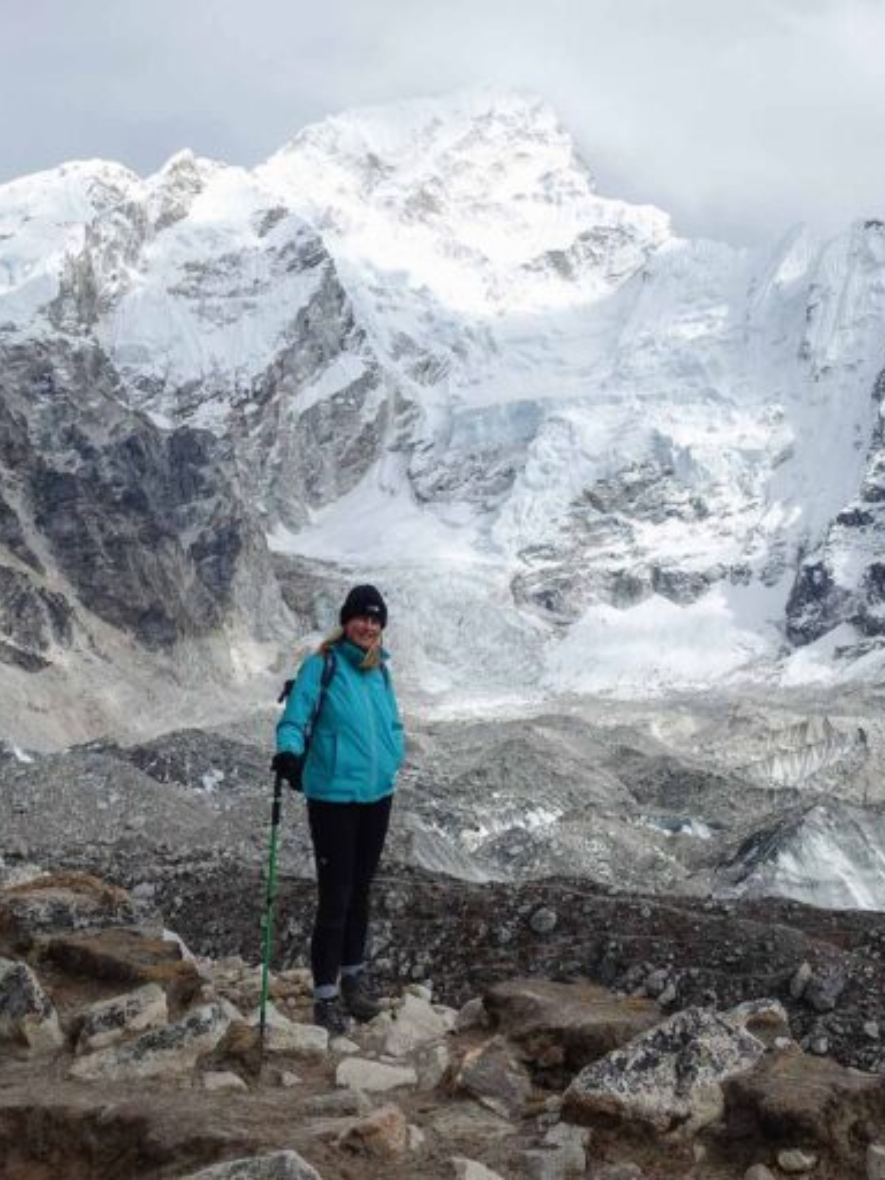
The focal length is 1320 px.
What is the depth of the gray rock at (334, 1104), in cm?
563.7
